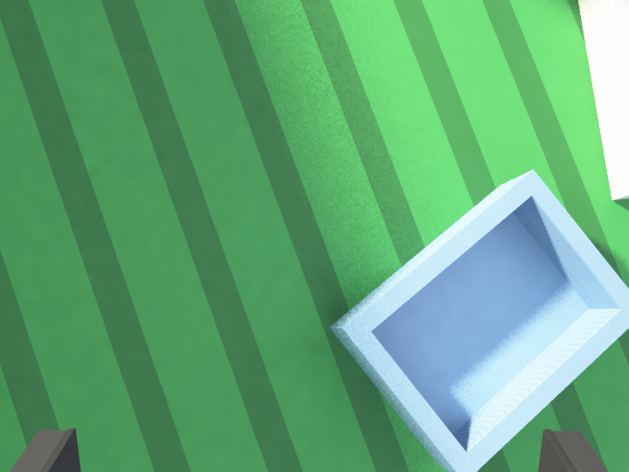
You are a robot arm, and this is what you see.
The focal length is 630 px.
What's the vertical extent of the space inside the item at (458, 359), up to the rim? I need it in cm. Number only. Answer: 2.1
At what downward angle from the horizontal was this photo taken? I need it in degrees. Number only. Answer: 79
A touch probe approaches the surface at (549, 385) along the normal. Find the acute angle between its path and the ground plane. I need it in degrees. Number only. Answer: 90
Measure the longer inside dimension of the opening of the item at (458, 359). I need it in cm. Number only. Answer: 7.9
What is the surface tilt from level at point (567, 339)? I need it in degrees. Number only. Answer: 90
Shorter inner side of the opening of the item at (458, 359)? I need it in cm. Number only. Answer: 5.3
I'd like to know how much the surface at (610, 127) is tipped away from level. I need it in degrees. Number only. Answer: 90
